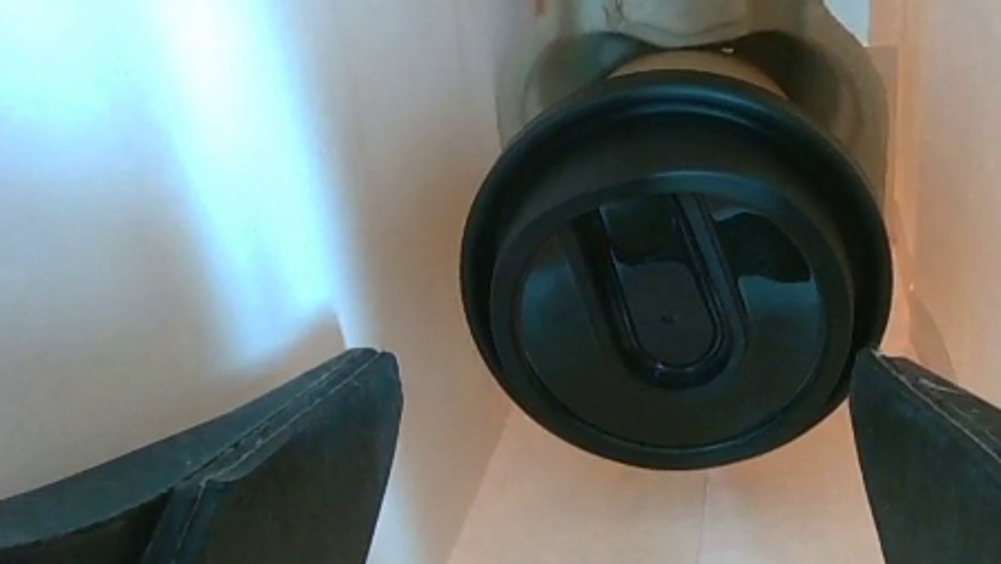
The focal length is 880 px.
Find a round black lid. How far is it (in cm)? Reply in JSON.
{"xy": [736, 273], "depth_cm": 14.0}
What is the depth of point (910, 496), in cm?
12.1
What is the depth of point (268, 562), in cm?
10.0
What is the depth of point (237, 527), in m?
0.092
